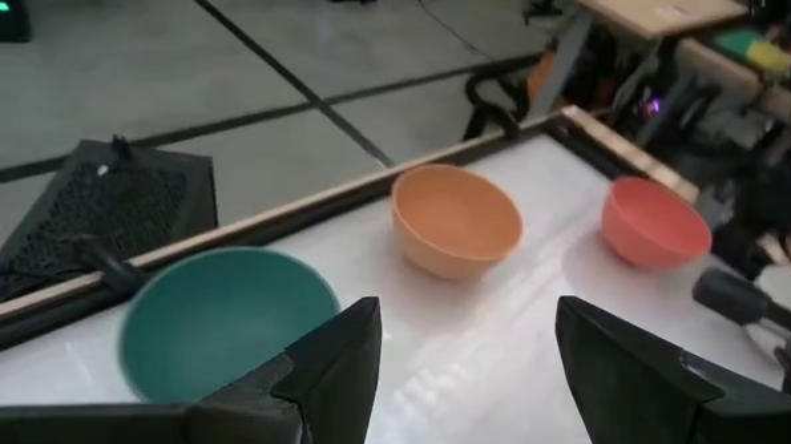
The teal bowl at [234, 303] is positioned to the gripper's left.
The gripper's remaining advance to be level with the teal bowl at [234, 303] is 23.6 cm.
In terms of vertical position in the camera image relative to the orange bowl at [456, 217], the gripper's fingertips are further down.
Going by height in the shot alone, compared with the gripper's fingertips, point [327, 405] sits lower.
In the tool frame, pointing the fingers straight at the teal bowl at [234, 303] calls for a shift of 18.1 cm to the left and 12.2 cm down.
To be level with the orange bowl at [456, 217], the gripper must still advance 42.9 cm.
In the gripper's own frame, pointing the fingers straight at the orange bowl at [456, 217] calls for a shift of 2.3 cm to the right and 10.1 cm down.
